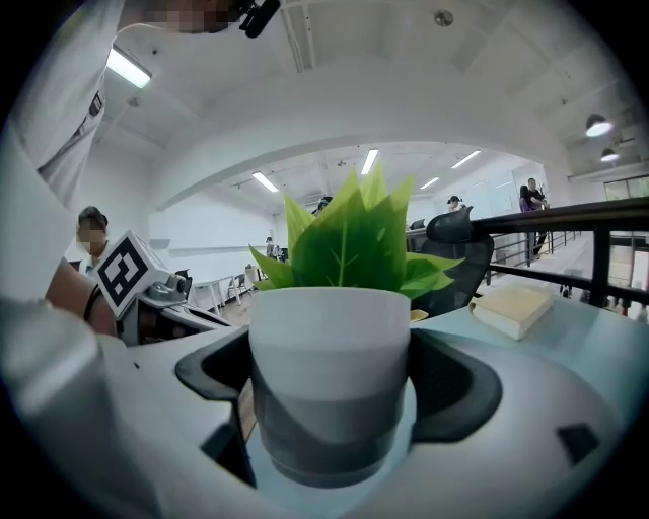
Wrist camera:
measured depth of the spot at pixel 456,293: 54.2 cm
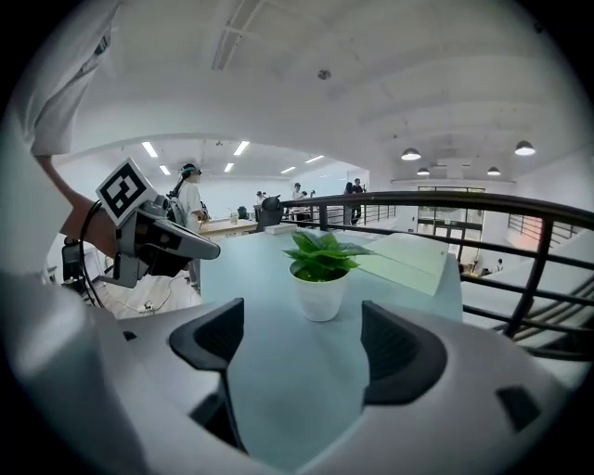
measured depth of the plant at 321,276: 23.4 cm
